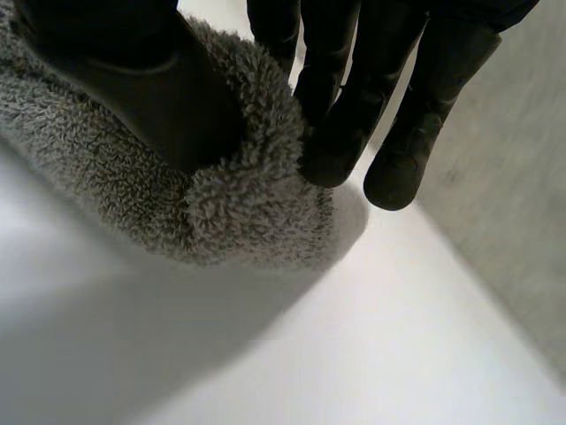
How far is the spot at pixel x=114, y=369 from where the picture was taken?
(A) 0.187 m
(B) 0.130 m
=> (B)
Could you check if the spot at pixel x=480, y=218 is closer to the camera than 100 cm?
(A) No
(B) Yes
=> (B)
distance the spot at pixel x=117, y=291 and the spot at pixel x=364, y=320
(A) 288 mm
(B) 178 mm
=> (B)
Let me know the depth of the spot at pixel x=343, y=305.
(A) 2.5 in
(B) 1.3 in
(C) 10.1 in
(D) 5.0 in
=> (C)
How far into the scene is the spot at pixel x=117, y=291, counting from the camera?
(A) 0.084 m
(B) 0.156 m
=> (B)
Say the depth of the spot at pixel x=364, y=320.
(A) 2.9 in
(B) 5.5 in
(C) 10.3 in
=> (C)
